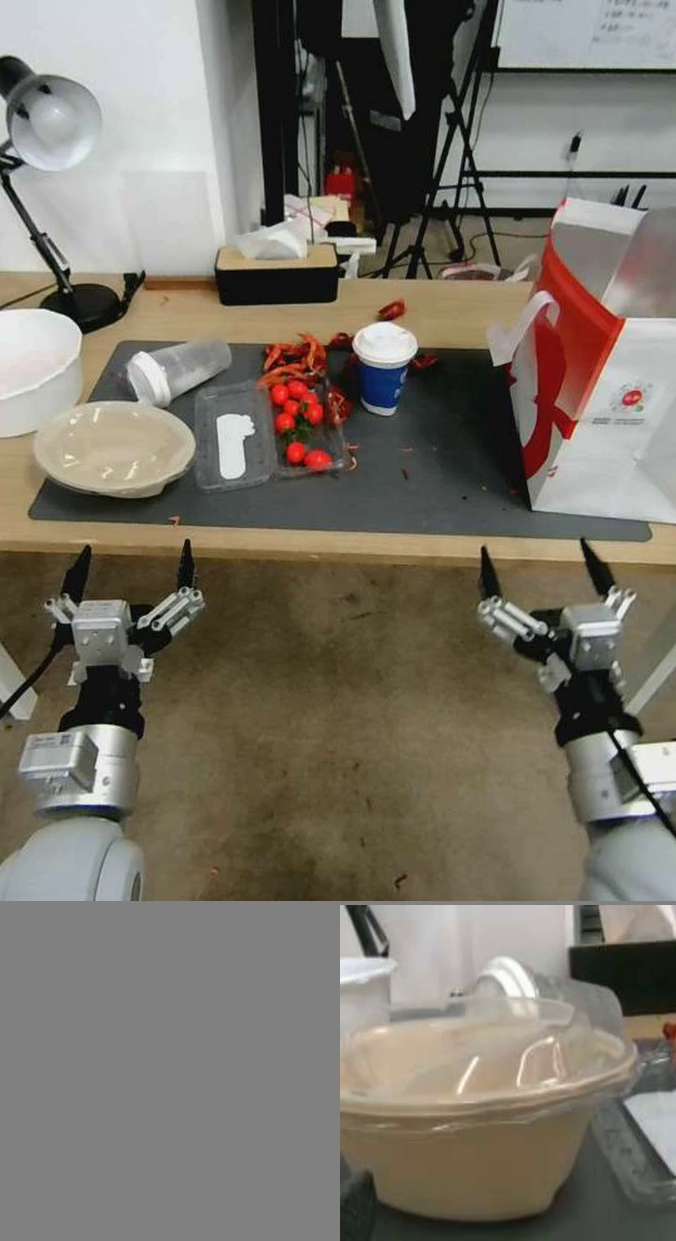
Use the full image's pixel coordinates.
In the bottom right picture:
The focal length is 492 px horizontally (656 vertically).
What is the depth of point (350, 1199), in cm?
10.2
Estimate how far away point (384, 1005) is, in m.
0.436
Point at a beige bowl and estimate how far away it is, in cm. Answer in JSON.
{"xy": [455, 1110], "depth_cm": 20.5}
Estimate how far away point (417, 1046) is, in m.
0.330
